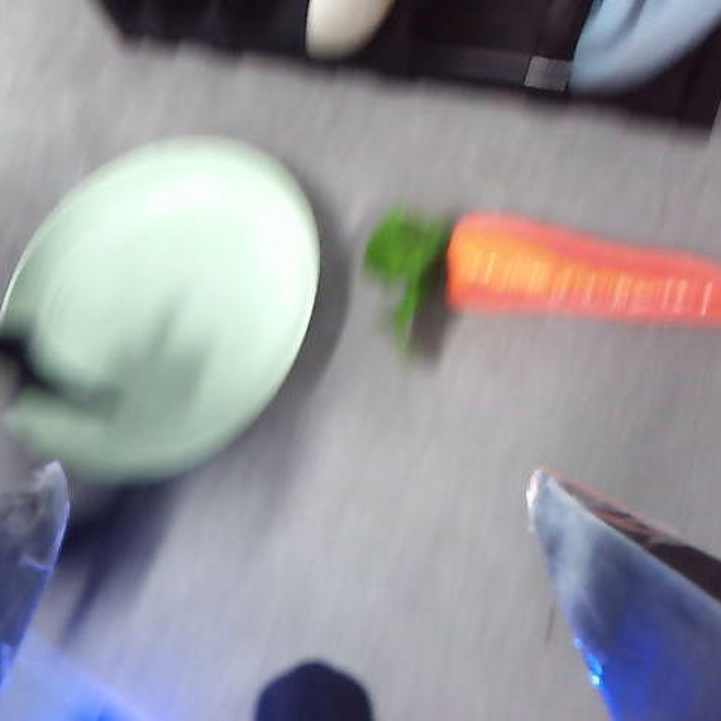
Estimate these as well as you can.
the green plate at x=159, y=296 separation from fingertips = 11.9 inches
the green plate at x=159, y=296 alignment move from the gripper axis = left by 3.4 inches, down by 1.7 inches
